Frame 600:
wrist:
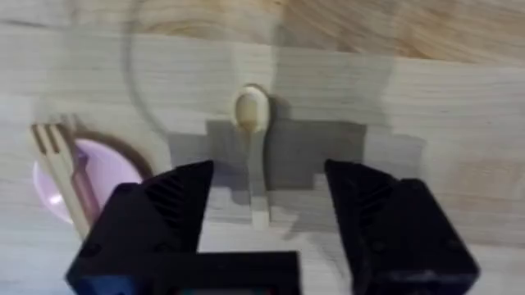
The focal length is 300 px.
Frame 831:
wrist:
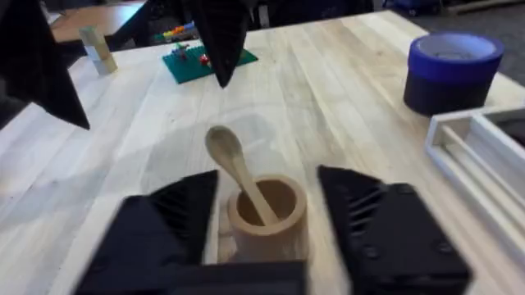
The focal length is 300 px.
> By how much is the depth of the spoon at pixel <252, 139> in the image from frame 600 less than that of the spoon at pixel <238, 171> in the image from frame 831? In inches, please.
1.4 inches
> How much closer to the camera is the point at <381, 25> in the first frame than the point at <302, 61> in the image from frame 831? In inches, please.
15.5 inches
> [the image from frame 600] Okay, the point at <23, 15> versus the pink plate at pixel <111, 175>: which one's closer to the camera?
the point at <23, 15>
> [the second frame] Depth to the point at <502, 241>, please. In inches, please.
9.2 inches
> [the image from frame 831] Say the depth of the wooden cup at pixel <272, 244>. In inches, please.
8.1 inches
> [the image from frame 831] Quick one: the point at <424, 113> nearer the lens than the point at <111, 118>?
yep
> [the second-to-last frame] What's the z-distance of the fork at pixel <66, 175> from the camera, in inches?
7.8 inches
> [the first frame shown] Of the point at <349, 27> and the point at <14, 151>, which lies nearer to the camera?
the point at <349, 27>
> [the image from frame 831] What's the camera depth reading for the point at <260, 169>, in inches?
13.1 inches
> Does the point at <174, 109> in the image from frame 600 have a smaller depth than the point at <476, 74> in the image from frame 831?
yep
